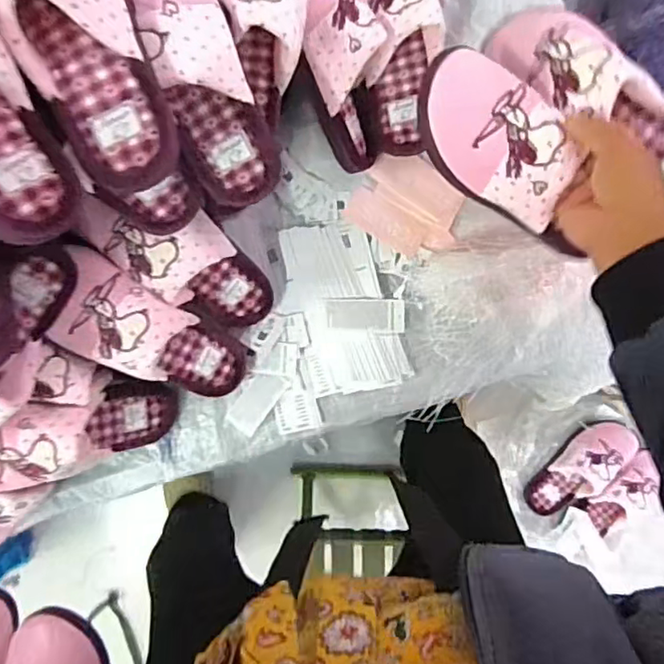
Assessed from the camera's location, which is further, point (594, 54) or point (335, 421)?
point (335, 421)

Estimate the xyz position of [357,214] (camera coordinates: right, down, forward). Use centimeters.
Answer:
(2.7, -13.7, 66.7)

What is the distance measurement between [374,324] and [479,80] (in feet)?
0.94

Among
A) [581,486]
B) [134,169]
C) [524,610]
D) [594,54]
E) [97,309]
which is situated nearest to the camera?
[524,610]

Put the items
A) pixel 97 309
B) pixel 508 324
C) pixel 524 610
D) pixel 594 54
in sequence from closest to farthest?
1. pixel 524 610
2. pixel 594 54
3. pixel 97 309
4. pixel 508 324

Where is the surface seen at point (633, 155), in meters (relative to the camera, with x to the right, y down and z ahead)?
(0.217, -0.130, 0.429)

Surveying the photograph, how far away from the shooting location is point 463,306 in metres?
0.67

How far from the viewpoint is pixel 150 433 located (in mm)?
681

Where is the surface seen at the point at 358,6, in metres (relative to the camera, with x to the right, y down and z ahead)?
(0.025, -0.320, 0.555)

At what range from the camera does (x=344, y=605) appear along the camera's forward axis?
1.006 ft

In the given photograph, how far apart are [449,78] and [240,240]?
30.2cm

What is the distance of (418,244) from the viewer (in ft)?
2.20

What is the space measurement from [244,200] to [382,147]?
0.692 feet

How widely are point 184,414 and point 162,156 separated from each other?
0.35 m

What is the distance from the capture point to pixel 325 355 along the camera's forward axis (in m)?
0.68

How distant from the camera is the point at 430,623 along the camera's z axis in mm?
292

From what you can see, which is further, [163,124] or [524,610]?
[163,124]

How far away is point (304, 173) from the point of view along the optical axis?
0.67 metres

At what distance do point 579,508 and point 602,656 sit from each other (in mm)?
1067

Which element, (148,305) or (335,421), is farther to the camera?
(335,421)

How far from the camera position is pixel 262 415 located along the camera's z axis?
0.69m

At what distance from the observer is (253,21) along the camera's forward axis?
18.02 inches

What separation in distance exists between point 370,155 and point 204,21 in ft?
0.88
